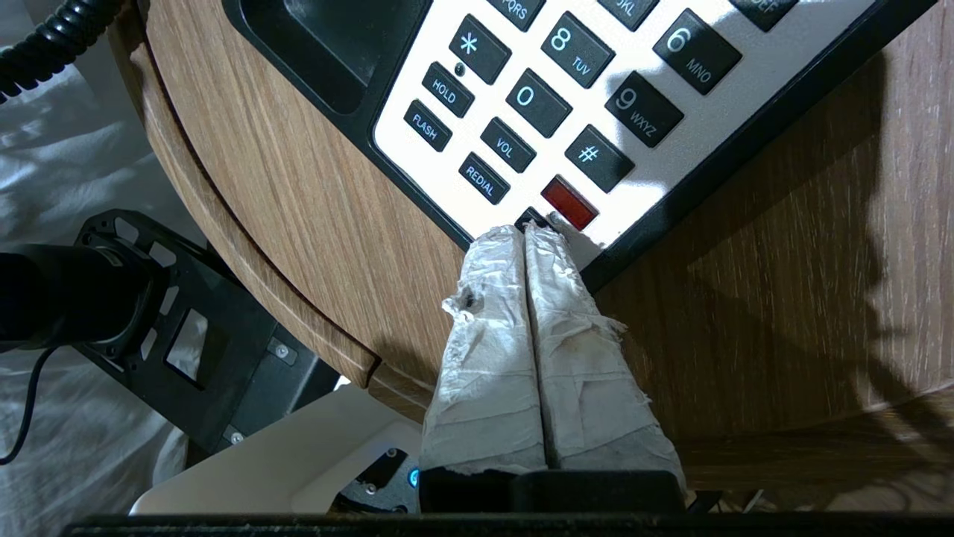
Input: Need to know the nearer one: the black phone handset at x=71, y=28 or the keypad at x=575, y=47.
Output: keypad
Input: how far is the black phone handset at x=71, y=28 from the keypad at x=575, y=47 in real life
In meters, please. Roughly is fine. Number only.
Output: 0.22
